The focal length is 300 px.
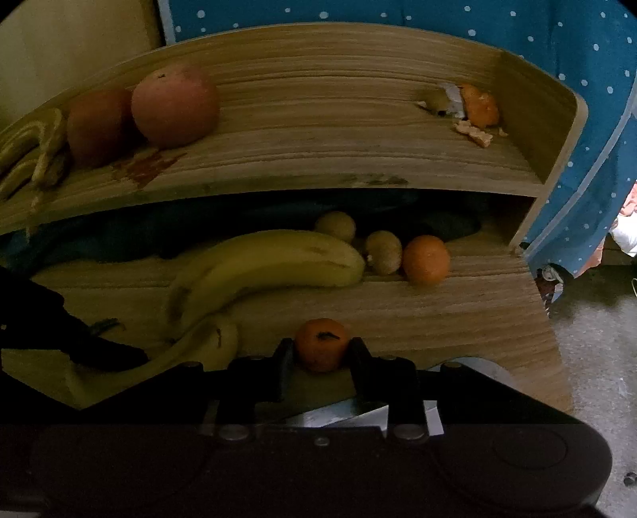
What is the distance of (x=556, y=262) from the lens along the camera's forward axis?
316mm

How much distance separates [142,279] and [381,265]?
0.18 meters

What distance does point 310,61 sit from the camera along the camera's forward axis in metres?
0.19

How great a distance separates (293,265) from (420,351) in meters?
0.09

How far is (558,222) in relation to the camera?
0.903 feet

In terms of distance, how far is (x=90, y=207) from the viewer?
16.4 cm

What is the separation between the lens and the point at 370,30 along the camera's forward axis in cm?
16.6

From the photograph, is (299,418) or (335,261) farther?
(335,261)

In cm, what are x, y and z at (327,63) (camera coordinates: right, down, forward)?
(0.4, -16.3, 18.8)

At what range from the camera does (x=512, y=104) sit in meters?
0.17

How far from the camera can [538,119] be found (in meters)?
0.15

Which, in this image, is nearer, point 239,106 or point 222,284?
point 222,284

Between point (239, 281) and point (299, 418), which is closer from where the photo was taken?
point (299, 418)

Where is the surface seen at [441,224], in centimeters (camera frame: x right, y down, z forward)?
(8.1, -3.5, 19.0)

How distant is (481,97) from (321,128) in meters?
0.14

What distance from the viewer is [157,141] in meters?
0.17

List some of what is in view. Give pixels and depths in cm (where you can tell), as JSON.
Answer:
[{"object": "small tangerine", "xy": [323, 345], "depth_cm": 13.6}, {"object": "banana peel", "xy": [32, 148]}, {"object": "orange", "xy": [426, 259], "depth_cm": 17.6}, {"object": "held banana", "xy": [207, 347], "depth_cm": 14.8}, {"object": "blue dotted cloth", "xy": [577, 60]}]

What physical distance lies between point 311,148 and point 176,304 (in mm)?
125
